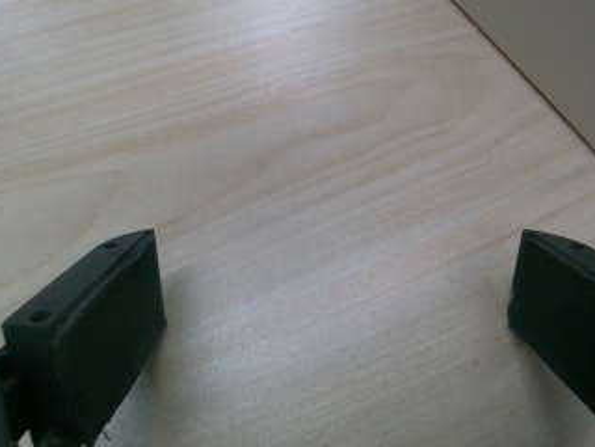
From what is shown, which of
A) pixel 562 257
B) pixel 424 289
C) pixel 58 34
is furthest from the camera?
pixel 58 34

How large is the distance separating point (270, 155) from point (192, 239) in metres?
0.034

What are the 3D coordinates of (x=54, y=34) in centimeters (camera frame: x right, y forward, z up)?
(-8.8, 14.5, 6.9)

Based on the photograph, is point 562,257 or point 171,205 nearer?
point 562,257

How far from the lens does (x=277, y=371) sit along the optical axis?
91mm

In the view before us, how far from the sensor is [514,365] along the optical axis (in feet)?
0.300

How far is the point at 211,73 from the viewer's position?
136mm

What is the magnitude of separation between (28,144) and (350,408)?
118 millimetres

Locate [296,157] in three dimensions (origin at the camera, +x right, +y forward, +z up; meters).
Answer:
(0.000, 0.119, 0.019)

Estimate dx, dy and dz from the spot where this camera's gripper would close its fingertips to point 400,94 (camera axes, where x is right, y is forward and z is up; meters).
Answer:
(0.025, 0.019, 0.050)

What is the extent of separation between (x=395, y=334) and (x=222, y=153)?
70 millimetres

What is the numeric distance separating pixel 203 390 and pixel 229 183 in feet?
0.180

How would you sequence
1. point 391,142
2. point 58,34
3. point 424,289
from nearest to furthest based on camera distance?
point 424,289 → point 391,142 → point 58,34

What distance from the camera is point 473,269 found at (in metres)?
0.103

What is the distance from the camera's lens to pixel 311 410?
87mm

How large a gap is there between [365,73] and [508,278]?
3.13 inches

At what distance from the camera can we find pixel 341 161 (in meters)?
0.119

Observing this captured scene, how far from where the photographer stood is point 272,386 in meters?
0.089

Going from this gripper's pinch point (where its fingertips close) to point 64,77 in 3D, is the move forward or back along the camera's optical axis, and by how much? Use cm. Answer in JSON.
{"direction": "forward", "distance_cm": 2.1}

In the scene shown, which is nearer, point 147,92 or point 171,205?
point 171,205

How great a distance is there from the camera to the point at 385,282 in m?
0.101

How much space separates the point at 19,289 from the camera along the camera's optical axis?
0.327ft

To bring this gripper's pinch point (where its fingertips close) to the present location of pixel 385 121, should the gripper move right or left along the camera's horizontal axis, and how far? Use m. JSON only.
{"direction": "right", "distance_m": 0.019}

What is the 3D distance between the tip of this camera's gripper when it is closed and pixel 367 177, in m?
0.024

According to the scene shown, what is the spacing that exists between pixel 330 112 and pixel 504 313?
7.6 centimetres

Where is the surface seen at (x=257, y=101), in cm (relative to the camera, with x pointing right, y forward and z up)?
(-1.3, 13.0, 3.9)
